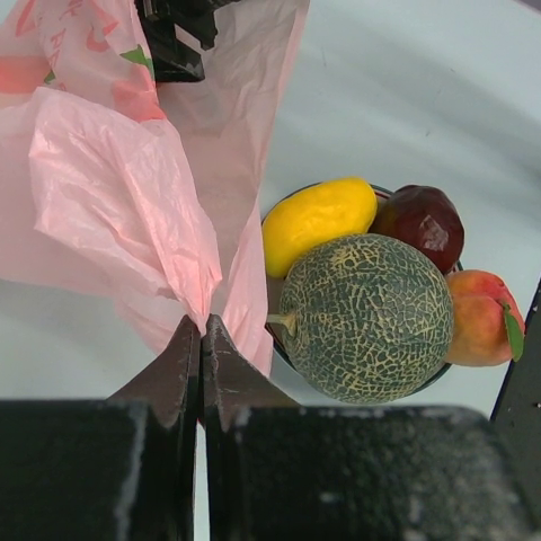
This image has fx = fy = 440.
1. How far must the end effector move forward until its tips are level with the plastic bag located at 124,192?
3 centimeters
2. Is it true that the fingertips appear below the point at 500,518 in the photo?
No
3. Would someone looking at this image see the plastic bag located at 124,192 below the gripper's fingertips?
No
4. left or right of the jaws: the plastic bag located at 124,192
Left
